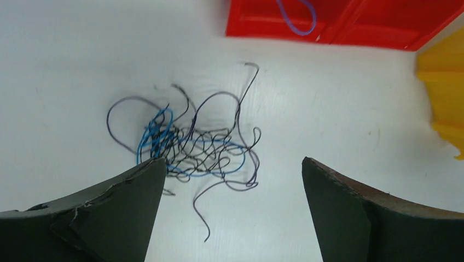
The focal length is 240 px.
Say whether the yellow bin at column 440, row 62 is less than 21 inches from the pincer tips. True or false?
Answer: true
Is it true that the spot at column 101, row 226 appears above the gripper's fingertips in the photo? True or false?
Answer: false
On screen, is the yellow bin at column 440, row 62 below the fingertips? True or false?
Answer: false
